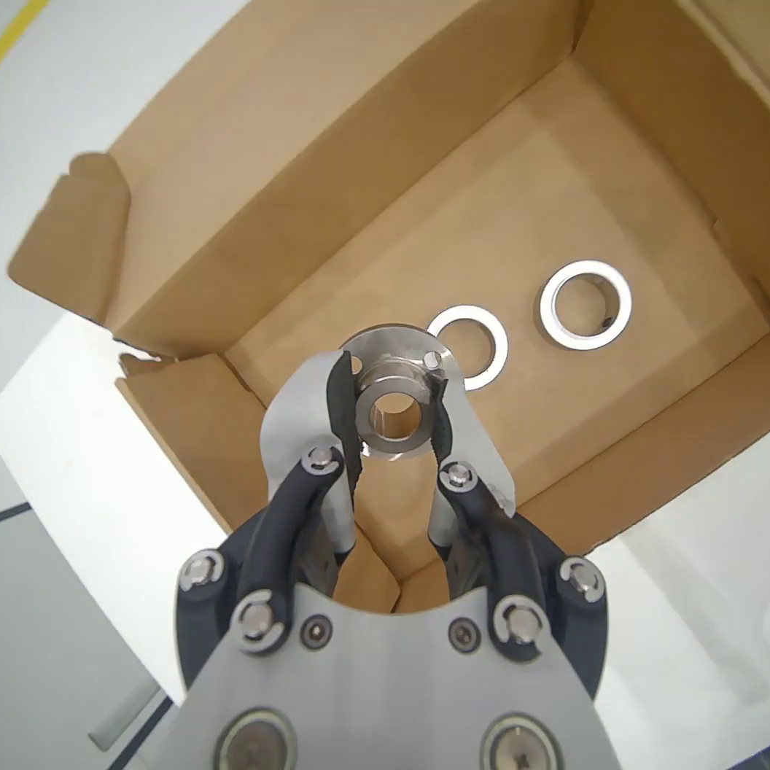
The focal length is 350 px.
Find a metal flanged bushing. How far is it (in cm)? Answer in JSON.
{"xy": [603, 276], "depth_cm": 19.0}
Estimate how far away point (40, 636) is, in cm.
41.0
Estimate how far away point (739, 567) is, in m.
0.206
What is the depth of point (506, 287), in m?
0.209
